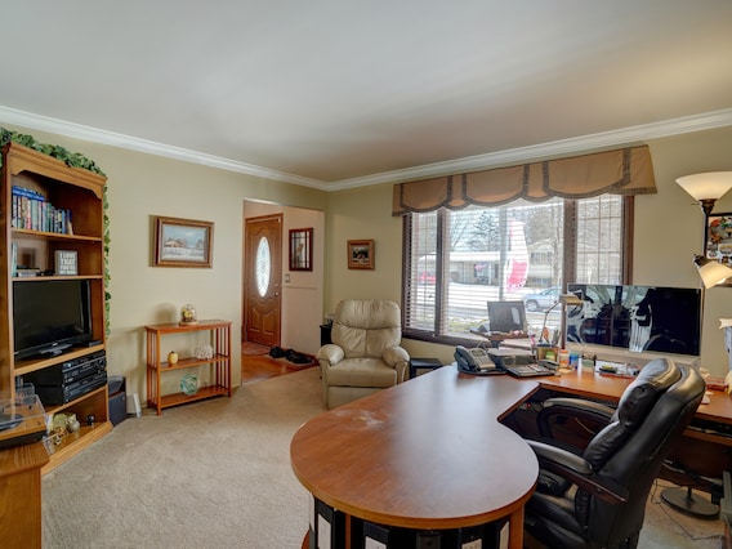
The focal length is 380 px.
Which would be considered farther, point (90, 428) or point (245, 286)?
point (245, 286)

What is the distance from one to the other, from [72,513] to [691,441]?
3.74 m

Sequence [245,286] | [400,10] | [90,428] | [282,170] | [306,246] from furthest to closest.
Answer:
[245,286], [306,246], [282,170], [90,428], [400,10]

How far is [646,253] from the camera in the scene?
10.1 ft

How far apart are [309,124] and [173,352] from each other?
255 cm

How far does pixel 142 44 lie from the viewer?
1928 millimetres

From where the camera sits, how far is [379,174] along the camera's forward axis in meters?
4.62

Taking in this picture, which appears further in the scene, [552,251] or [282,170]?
[282,170]

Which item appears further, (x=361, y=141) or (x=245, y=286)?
(x=245, y=286)

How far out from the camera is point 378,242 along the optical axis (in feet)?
15.6

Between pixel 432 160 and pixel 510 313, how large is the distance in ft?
5.99

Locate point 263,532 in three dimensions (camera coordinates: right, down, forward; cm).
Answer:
(-55, 137, 198)

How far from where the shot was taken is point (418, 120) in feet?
9.69

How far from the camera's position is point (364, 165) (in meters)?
4.27

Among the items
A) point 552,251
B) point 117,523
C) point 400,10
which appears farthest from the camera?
point 552,251

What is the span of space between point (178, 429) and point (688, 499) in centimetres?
365

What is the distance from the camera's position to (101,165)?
326cm

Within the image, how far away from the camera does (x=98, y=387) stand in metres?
2.94

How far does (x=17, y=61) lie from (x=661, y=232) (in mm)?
4496

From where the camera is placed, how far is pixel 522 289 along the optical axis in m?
3.72

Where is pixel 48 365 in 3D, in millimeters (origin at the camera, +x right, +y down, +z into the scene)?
(-2191, 626, 2504)

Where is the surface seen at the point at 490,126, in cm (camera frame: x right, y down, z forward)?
(99, -119, 308)

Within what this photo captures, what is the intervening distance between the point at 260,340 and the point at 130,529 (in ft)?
15.0
